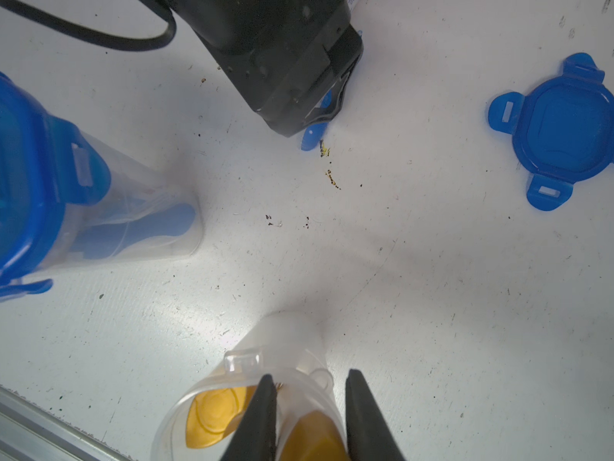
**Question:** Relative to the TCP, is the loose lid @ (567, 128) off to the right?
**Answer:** yep

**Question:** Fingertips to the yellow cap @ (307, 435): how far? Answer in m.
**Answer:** roughly 0.02 m

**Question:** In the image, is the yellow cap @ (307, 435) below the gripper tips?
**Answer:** yep

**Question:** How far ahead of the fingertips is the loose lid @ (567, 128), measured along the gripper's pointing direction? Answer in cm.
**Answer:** roughly 18 cm

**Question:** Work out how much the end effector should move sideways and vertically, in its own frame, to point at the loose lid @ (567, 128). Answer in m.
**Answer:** right 0.23 m and up 0.07 m

